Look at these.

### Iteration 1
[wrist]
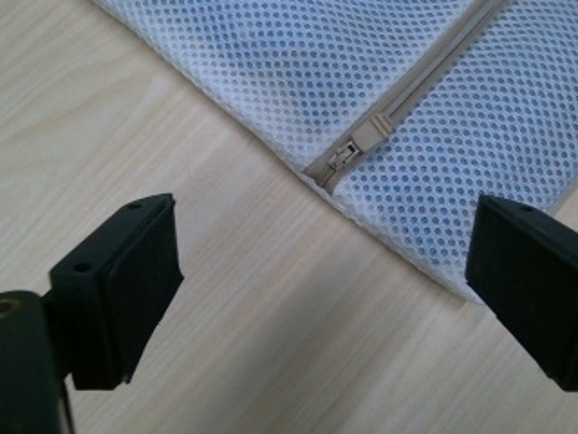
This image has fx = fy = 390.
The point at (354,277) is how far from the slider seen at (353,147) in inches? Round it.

2

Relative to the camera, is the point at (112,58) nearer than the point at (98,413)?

No.


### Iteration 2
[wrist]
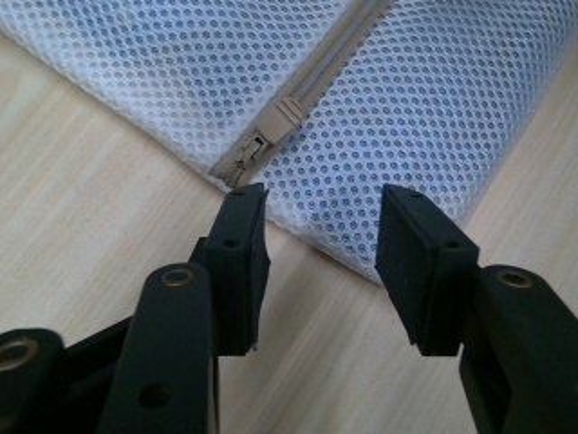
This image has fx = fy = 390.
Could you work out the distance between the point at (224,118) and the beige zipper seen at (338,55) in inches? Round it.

2

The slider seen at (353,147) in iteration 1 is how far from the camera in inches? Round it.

6

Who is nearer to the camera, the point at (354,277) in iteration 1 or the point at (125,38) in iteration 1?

point at (354,277) in iteration 1

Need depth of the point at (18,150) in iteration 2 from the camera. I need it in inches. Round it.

6

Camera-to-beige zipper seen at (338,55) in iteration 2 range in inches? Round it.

6

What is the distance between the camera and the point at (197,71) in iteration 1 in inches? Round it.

7

